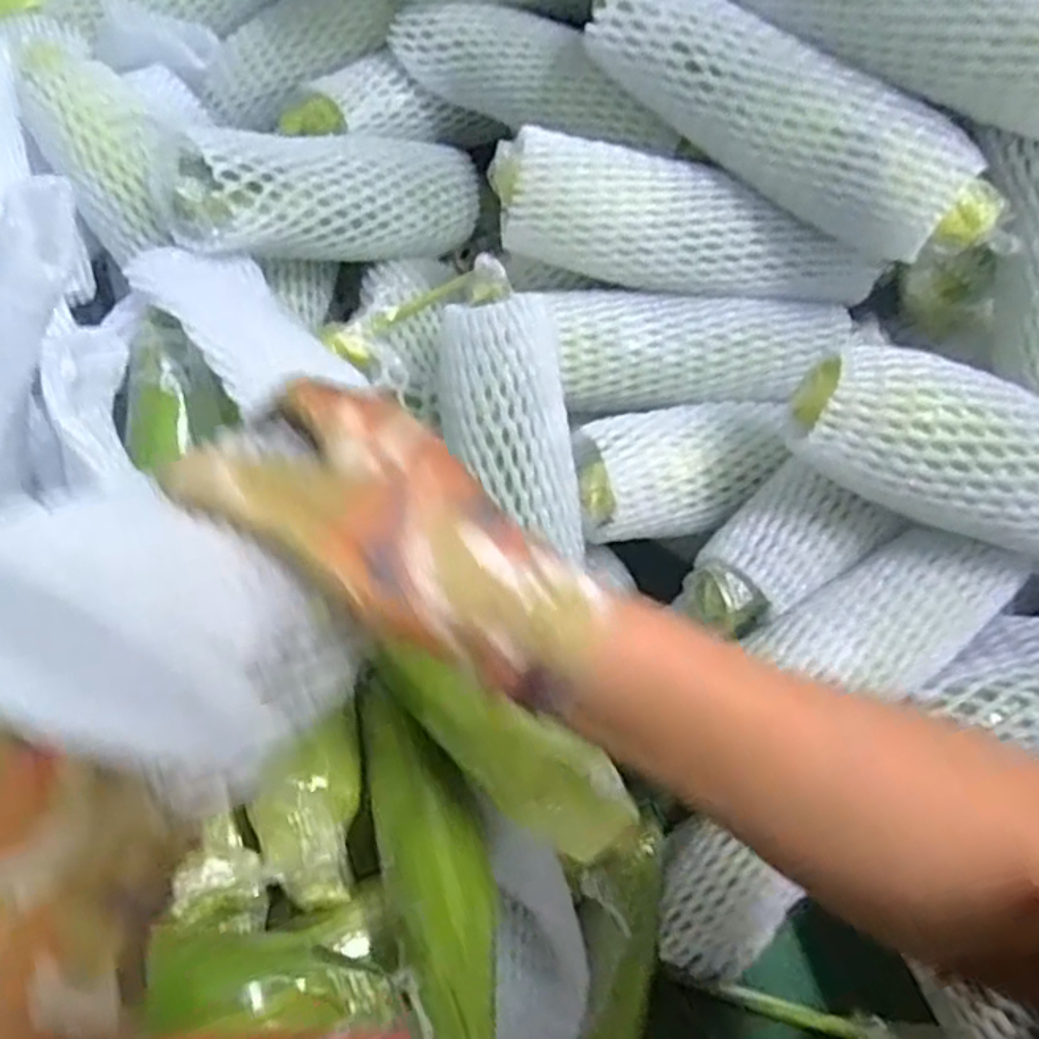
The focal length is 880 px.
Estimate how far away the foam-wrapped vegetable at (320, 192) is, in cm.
53.3
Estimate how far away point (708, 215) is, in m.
0.462
